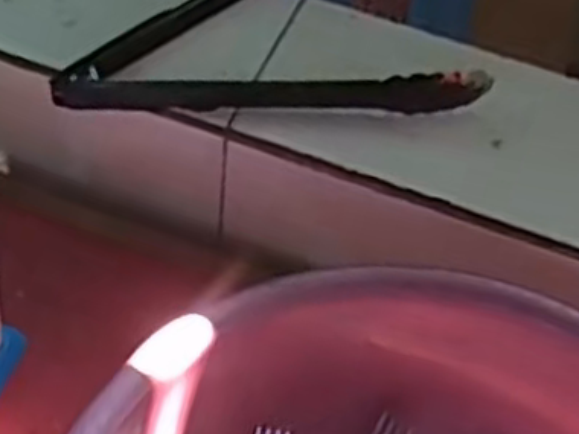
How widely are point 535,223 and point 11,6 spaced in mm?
407

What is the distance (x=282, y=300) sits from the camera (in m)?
0.590

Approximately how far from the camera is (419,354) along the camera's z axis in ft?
2.074

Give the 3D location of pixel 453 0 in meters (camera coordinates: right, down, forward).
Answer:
(0.221, -0.292, 1.434)

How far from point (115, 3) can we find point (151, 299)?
0.226 metres

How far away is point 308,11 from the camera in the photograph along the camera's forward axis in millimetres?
775

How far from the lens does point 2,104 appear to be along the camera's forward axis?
780 millimetres

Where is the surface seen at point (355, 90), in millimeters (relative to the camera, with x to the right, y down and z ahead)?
(44, -84, 695)

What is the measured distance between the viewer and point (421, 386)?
2.100ft

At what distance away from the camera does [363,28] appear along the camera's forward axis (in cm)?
77.2

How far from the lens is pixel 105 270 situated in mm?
730

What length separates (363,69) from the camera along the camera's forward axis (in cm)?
74.9

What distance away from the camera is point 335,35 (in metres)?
0.767

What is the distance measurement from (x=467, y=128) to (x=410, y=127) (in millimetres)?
39

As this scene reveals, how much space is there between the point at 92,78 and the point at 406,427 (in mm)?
316

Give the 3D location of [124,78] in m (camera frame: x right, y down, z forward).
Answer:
(-0.115, -0.095, 0.700)
